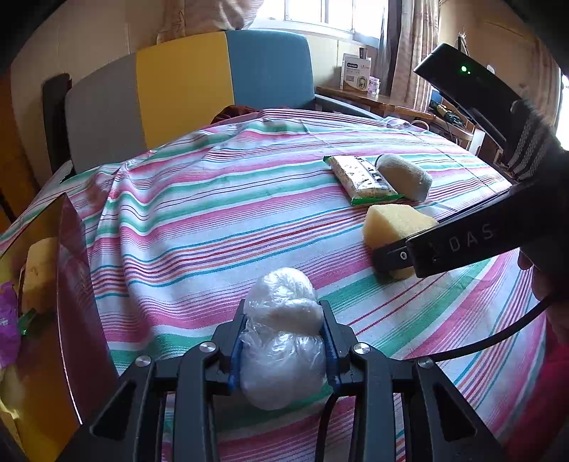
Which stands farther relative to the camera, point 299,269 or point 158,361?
point 299,269

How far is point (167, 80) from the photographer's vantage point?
56.3 cm

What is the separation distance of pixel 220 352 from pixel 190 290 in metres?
0.075

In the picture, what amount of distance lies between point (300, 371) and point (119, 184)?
0.297m

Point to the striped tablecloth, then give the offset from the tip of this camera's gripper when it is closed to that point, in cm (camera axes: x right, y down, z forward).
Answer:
(199, 227), offset (-7.3, -5.3, 5.1)

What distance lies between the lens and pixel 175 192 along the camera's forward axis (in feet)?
0.720

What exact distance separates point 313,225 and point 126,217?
187mm

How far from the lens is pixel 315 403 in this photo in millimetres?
88

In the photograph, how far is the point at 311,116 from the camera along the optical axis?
1.344 feet

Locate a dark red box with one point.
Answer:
(70, 284)

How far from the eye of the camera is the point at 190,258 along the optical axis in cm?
15.5

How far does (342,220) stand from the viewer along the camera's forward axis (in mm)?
197

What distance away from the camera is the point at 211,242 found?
16.9 centimetres

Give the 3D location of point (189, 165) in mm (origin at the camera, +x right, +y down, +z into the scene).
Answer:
(-130, -115, 267)

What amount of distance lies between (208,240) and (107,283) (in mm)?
98

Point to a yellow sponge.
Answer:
(39,266)

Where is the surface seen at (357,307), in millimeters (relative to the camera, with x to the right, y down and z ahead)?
(48, 38, 132)

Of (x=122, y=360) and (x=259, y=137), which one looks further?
(x=259, y=137)

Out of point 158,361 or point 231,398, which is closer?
point 158,361

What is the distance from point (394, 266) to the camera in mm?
134
